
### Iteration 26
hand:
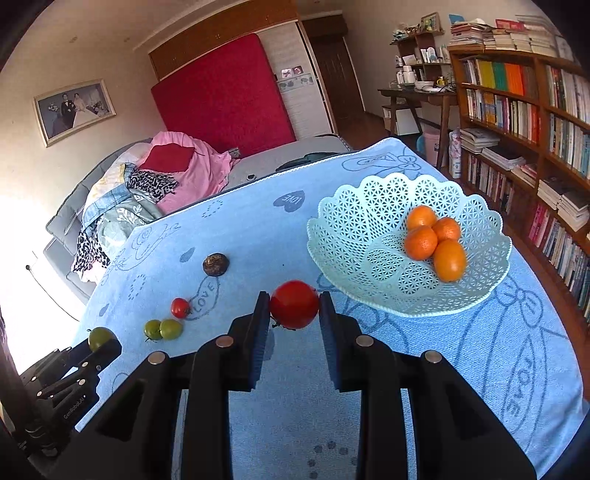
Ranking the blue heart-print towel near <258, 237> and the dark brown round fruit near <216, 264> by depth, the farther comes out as the blue heart-print towel.
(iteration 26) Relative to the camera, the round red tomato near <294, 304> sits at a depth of 11.5 cm.

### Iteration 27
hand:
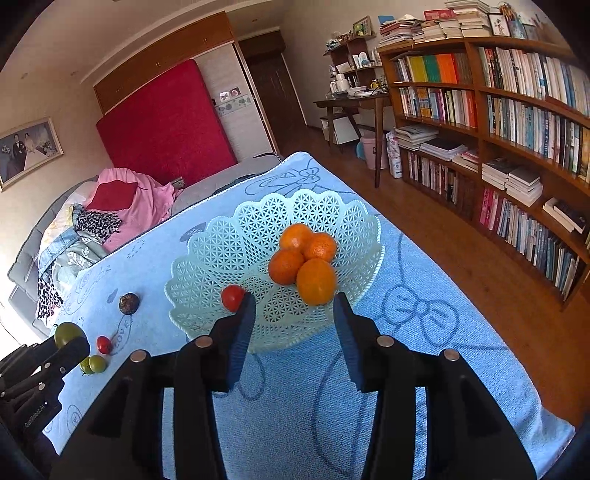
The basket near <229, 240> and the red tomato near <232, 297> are 9.4 cm apart.
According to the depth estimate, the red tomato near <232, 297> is 21.4 cm from the camera.
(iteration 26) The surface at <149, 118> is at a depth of 241.2 cm.
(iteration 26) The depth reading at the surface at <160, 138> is 182.8 cm.
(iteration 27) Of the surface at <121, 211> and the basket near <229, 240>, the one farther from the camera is the surface at <121, 211>.
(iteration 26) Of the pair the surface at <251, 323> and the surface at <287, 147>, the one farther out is the surface at <287, 147>.
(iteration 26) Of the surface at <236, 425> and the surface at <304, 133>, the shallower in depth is the surface at <236, 425>.
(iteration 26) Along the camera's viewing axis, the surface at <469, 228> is 20.8 cm out.
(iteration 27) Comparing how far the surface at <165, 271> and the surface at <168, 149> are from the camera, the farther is the surface at <168, 149>.
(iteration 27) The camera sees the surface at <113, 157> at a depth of 245.8 cm.
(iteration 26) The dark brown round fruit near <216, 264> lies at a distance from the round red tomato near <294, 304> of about 23.1 cm.
